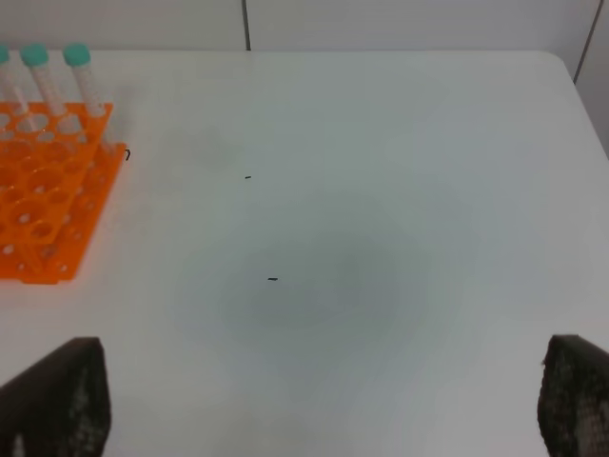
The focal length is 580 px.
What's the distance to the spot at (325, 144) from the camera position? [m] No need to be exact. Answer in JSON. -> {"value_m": 0.59}
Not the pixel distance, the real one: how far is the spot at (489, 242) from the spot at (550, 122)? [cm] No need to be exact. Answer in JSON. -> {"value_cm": 19}
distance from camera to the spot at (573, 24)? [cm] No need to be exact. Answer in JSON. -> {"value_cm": 68}
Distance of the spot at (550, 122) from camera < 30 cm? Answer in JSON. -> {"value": false}
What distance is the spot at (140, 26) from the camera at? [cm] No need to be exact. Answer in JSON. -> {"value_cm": 70}
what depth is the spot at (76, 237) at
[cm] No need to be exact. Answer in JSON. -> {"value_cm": 49}
